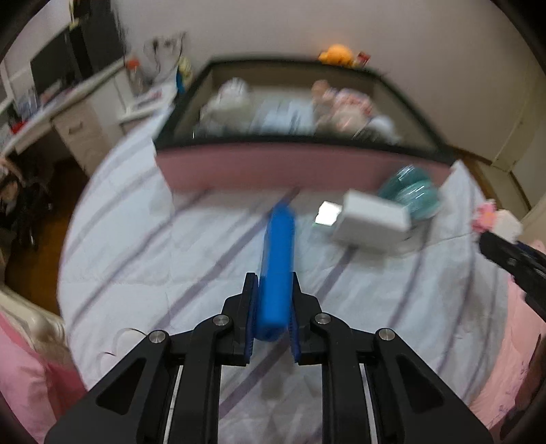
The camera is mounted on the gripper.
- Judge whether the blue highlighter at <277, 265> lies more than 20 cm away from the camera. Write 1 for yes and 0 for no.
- 0
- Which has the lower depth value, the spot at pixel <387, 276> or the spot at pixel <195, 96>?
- The spot at pixel <387, 276>.
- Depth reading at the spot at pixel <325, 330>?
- Roughly 7.0 cm.
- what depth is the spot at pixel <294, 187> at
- Roughly 17.9 cm.
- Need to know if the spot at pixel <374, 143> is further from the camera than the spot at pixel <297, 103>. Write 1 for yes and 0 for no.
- 0
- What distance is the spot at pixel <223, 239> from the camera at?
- Roughly 15.3 cm.
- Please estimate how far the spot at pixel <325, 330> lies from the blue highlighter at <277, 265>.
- Roughly 4.4 cm.
